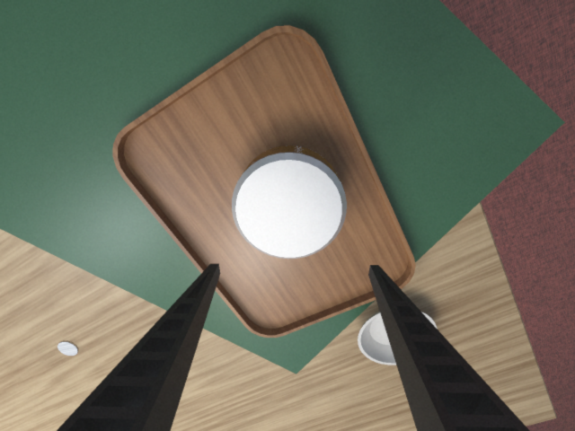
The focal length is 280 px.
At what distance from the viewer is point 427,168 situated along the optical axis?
22.2cm

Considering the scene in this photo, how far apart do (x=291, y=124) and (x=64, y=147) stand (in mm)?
185

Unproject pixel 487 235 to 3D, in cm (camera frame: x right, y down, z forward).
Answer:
(17.8, 1.8, 24.5)

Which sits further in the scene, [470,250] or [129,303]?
[129,303]

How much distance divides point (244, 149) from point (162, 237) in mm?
117

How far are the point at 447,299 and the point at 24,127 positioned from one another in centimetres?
40.4

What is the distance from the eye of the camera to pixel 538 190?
1.022 metres

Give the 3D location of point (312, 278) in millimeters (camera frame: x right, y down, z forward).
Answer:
(24, 61, 266)

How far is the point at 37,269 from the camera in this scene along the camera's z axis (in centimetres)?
27.5

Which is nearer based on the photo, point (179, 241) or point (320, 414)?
point (179, 241)

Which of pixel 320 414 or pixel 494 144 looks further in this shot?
pixel 320 414

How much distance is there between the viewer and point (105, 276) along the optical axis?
0.276 metres

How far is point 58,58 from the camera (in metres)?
0.197

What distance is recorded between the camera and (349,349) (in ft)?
1.014

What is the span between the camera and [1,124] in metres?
0.217

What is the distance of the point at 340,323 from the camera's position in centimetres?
29.3

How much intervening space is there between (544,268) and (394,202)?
54.31 inches
